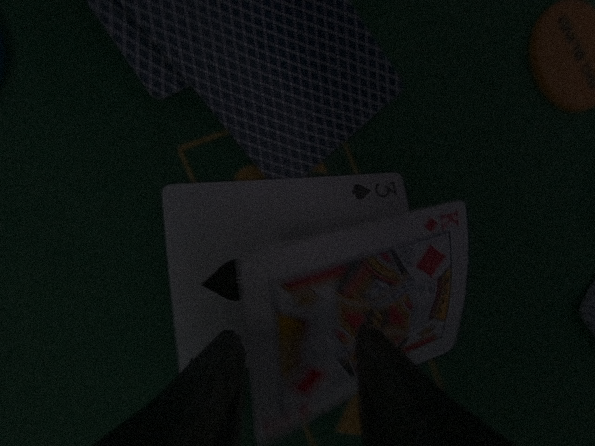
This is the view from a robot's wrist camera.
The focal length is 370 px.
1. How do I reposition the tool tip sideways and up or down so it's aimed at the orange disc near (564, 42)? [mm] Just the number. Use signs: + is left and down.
[-116, -74]
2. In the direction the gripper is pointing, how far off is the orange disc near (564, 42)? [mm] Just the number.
106
